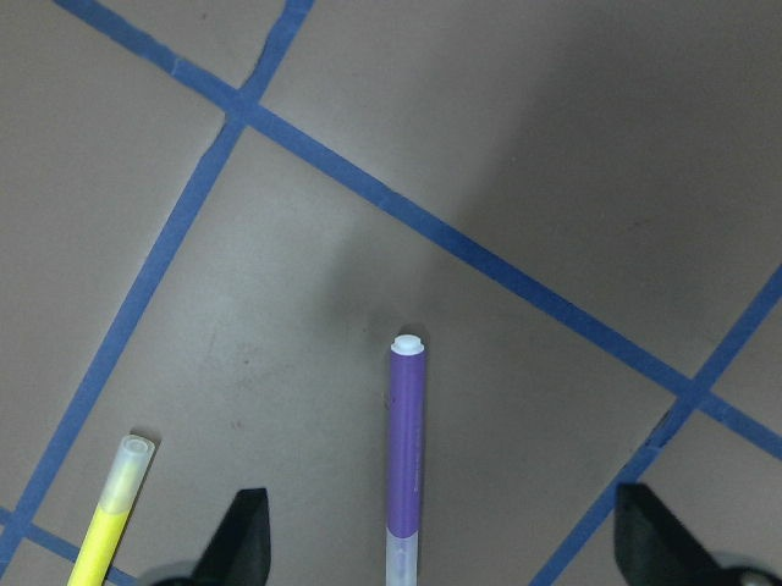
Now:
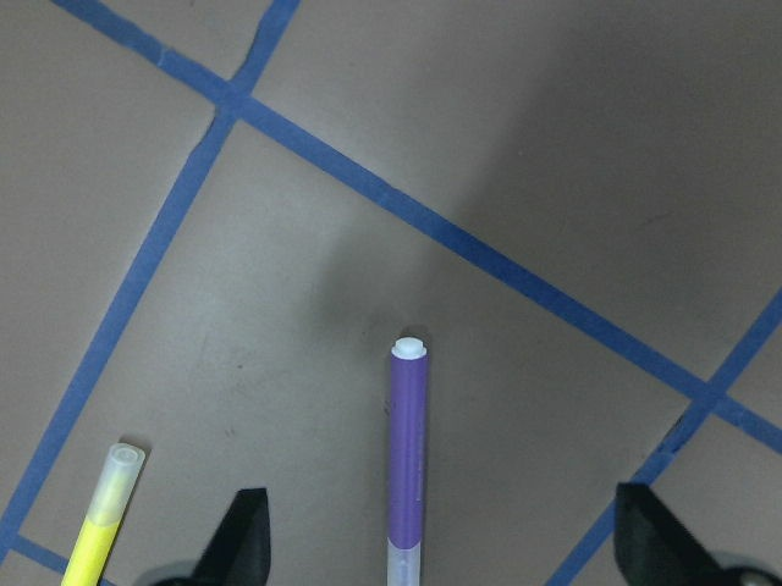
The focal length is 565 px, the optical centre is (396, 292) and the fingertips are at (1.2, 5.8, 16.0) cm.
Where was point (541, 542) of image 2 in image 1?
[534, 532]
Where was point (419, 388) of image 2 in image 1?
[417, 383]
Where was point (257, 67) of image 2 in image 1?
[265, 77]
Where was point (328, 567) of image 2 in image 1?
[328, 554]
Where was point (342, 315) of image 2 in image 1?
[344, 313]
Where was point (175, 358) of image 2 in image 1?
[184, 353]
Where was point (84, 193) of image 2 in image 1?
[102, 195]
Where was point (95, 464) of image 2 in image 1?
[107, 455]
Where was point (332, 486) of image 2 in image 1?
[334, 477]
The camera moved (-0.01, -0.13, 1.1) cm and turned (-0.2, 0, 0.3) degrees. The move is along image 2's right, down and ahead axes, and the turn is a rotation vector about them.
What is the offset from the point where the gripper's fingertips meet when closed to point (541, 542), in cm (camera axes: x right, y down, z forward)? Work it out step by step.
In image 1: (534, 532)
Lens distortion: small
With the camera's turn undone = (534, 532) rotated by (0.2, 0, -0.3) degrees = (535, 529)
Parallax in y = 529 - 542 = -13 px
Pixels from centre = 529 - 292 = 237 px
Depth = (focal length · move down - pixels from centre · move ahead) / parallax = (565 · (-0.13) - 237 · 1.1) / (-13) = (-73.45 - 260.7) / (-13) = -334.15 / (-13) = 25.7 cm
Right of the camera = (x - centre x) · depth / focal length = (541 - 396) · 25.7 / 565 = 6.6 cm
Down from the camera = (y - centre y) · depth / focal length = (542 - 292) · 25.7 / 565 = 11.4 cm
From the fingertips = (right, down, depth) - fingertips = (6.6, 11.4, 25.7) - (1.2, 5.8, 16.0) = (5.4, 5.6, 9.7) cm
Between the fingers? no
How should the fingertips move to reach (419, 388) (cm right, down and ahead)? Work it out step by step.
In image 1: (417, 383)
Lens distortion: small
With the camera's turn undone = (417, 383) rotated by (0.2, 0, -0.3) degrees = (417, 381)
Parallax in y = 381 - 388 = -7 px, too small to triangulate
Depth by eye ≈ 23.2 cm
Right of the camera = (x - centre x) · depth / focal length = (419 - 396) · 23.2 / 565 = 0.9 cm
Down from the camera = (y - centre y) · depth / focal length = (388 - 292) · 23.2 / 565 = 3.9 cm
From the fingertips = (right, down, depth) - fingertips = (0.9, 3.9, 23.2) - (1.2, 5.8, 16.0) = (-0.3, -1.9, 7.2) cm
Between the fingers? no
